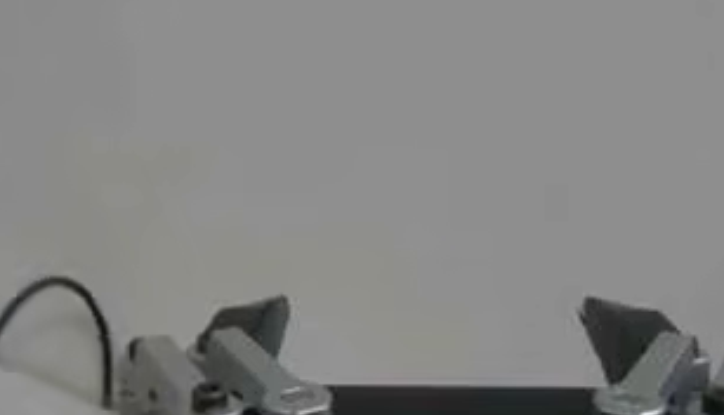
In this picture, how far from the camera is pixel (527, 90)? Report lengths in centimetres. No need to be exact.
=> Somewhere near 46 centimetres.
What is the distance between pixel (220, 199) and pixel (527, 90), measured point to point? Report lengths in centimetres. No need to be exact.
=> ~23 centimetres
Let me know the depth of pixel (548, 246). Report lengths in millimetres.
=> The camera is 472 millimetres from pixel (548, 246).
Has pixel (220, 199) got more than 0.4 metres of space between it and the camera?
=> yes
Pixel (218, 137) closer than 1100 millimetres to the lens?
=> yes
